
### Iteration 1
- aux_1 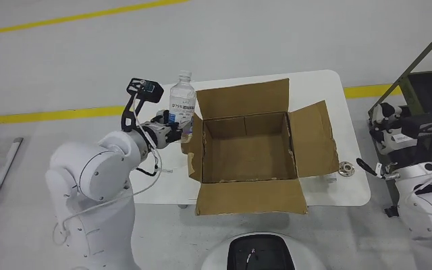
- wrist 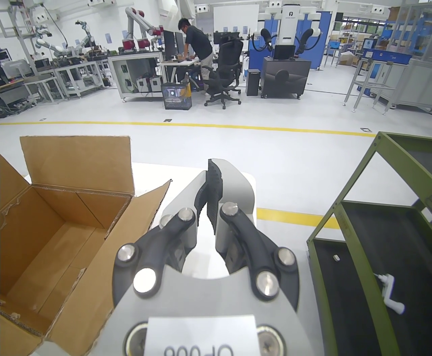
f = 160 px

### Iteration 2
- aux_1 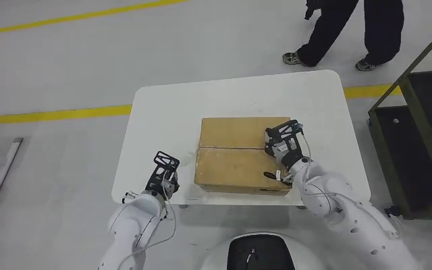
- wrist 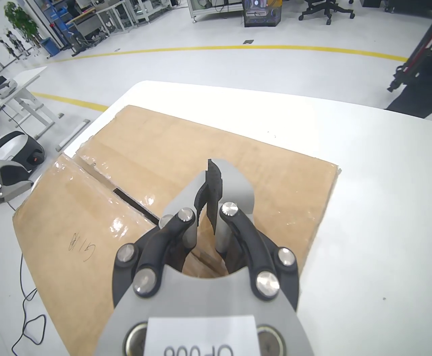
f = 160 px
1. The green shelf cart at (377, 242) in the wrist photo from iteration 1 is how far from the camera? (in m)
Its depth is about 0.55 m.
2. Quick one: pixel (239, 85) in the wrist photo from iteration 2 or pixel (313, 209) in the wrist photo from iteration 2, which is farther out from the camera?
I'd go with pixel (239, 85) in the wrist photo from iteration 2.
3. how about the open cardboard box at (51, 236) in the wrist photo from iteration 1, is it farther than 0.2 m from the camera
yes
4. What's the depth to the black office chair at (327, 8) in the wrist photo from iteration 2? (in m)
Approximately 1.68 m.
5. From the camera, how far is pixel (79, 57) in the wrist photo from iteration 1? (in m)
That's 3.85 m.
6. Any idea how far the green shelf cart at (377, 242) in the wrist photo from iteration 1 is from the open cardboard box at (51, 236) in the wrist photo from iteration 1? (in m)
1.08 m
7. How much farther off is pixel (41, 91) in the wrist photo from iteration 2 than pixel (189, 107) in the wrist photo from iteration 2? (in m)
About 2.47 m.
